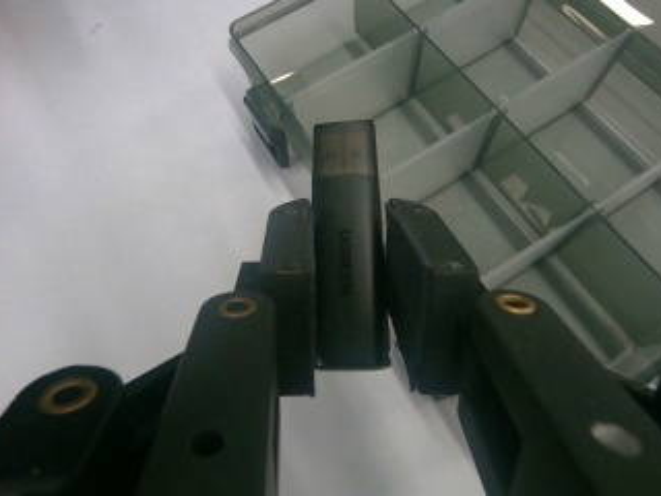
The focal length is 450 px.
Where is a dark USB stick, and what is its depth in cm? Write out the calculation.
Position in the image: (345, 203)
Edges: (340, 122), (353, 366)
Apparent size = √((353 - 340)² + (366 - 122)²) = 244 px
Actual size ≈ 5.7 cm
Depth = focal length × actual size / apparent size = 450 × 5.7 / 244 = 10.5 cm
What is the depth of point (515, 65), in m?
0.217
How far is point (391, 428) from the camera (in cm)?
16.7
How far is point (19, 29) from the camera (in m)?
0.260
